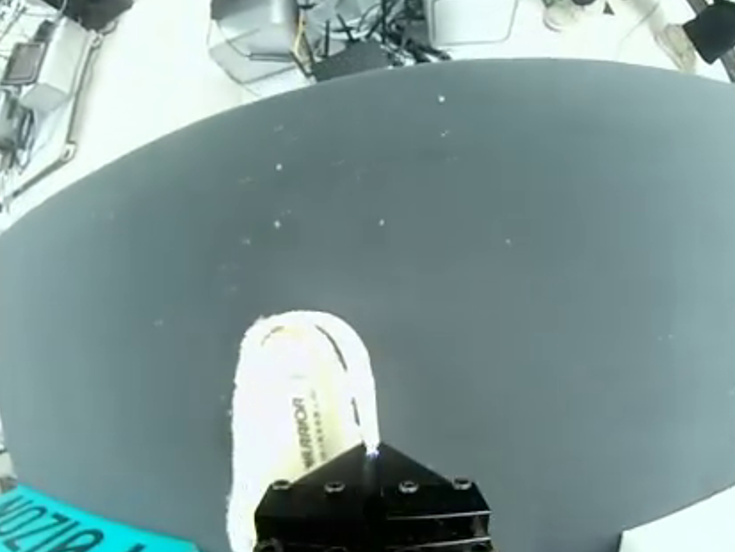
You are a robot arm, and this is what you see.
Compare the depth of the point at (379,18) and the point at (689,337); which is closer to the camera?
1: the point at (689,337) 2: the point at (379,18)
1
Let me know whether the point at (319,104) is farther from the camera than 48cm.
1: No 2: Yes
1
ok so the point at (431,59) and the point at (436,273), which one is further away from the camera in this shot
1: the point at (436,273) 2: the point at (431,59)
2
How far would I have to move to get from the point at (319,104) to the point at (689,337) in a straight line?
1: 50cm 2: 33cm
2
